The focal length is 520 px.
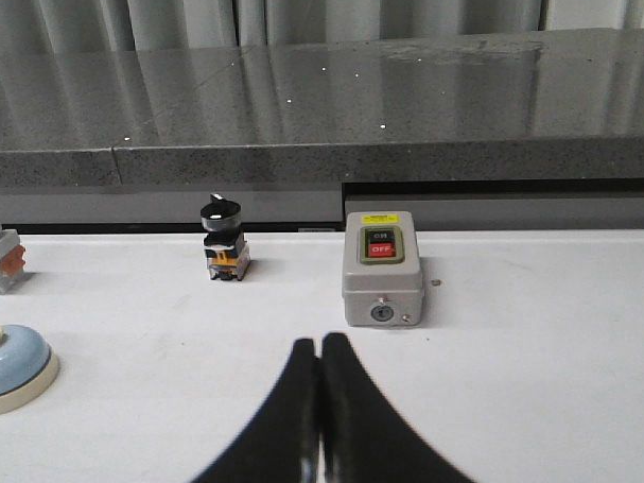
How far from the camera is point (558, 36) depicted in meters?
0.909

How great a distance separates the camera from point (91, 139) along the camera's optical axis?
0.537m

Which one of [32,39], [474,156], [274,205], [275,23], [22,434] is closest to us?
[22,434]

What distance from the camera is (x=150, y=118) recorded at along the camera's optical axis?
23.61 inches

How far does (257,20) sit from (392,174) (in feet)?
2.241

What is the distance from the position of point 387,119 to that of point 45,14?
0.904m

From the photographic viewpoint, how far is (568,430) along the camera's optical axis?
30.5cm

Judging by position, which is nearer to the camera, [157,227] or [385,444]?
[385,444]

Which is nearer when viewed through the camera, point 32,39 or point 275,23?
point 275,23

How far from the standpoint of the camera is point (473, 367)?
0.353 meters

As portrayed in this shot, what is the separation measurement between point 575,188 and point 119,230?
0.462 m

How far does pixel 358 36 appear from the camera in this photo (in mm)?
1058

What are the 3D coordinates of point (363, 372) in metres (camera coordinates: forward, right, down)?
(0.094, 0.007, 0.023)

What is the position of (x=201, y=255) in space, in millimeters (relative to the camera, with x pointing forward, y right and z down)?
(508, -118, 13)

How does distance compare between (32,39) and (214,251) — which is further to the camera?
(32,39)

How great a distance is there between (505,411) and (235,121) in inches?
15.57

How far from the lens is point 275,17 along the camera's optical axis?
1022 mm

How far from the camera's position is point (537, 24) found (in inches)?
39.65

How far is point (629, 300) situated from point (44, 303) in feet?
1.565

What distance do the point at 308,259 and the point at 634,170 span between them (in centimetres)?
29.6

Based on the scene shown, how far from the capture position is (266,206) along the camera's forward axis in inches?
21.04

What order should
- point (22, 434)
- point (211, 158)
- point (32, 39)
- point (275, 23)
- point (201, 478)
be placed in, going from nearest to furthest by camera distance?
point (201, 478) < point (22, 434) < point (211, 158) < point (275, 23) < point (32, 39)

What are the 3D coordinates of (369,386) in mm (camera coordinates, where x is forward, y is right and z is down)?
(90, 8, 25)
